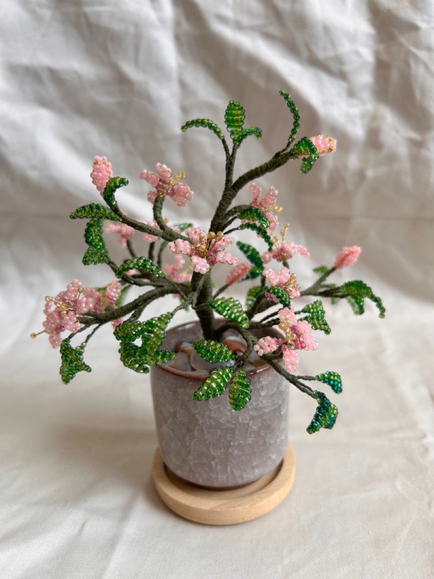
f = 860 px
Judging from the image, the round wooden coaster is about 67 mm long.
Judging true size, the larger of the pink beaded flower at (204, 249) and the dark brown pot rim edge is the dark brown pot rim edge.
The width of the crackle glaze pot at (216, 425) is 79 mm.
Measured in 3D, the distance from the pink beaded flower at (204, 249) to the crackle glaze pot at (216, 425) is 91 mm.
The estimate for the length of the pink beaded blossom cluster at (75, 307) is 42 mm.
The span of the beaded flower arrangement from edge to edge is 152 mm.
